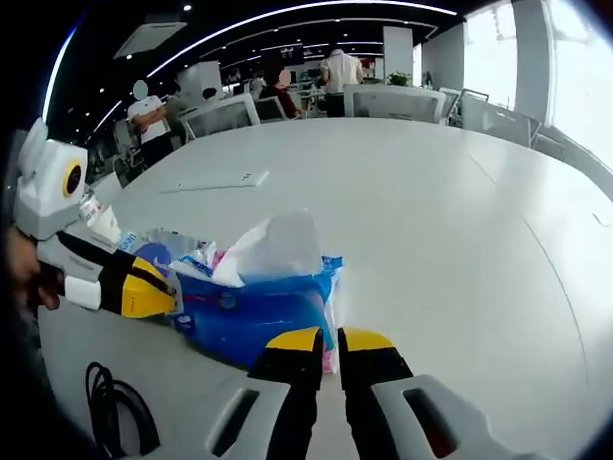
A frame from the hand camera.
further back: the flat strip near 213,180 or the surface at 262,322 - the flat strip near 213,180
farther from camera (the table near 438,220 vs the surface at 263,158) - the surface at 263,158
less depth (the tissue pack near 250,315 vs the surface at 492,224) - the tissue pack near 250,315
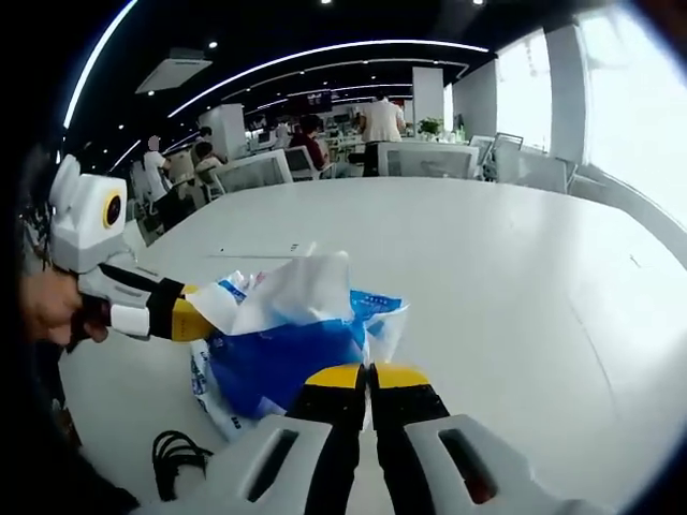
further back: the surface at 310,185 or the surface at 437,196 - the surface at 310,185
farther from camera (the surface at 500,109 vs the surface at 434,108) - the surface at 434,108
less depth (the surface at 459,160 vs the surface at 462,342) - the surface at 462,342
